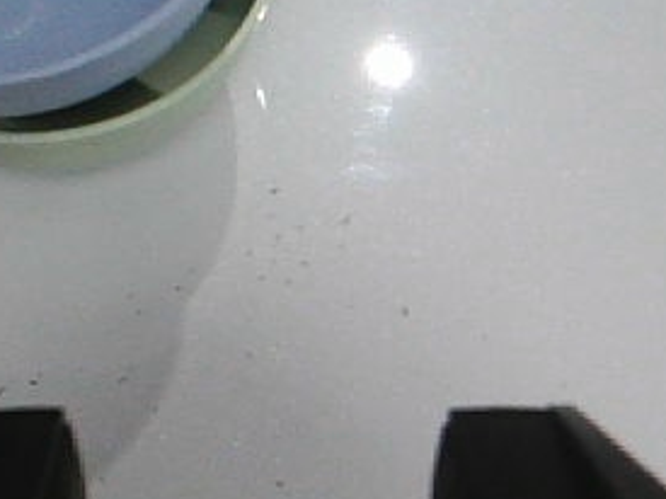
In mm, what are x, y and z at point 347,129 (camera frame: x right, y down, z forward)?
(5, -37, 372)

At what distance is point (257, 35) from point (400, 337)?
4.35 inches

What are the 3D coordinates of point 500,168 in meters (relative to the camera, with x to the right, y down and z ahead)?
(0.051, -0.025, 0.371)

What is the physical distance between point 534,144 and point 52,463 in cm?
29.7

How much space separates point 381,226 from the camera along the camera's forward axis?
36.0 centimetres

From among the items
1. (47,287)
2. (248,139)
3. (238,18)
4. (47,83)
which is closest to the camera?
(47,83)

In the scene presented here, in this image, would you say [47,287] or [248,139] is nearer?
[47,287]

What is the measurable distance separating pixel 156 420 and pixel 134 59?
10.2 centimetres

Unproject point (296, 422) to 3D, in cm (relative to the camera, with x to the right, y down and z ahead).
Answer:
(-1.0, 4.8, 33.4)

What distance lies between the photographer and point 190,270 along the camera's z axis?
34.8 cm

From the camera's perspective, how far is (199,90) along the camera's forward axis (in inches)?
12.40

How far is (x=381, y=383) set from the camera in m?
0.340

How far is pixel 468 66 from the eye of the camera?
0.385 m

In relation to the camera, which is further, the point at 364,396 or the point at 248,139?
the point at 248,139

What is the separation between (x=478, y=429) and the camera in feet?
0.348

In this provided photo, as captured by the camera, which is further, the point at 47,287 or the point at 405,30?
the point at 405,30

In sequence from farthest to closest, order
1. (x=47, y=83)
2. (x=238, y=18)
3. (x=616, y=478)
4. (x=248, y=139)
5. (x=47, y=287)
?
(x=248, y=139), (x=47, y=287), (x=238, y=18), (x=47, y=83), (x=616, y=478)

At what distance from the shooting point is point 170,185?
358mm

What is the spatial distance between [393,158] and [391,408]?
0.078 meters

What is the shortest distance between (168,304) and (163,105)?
0.065 m

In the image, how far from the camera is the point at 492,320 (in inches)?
13.83

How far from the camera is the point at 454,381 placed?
34.3 centimetres

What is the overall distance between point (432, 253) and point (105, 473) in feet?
0.374
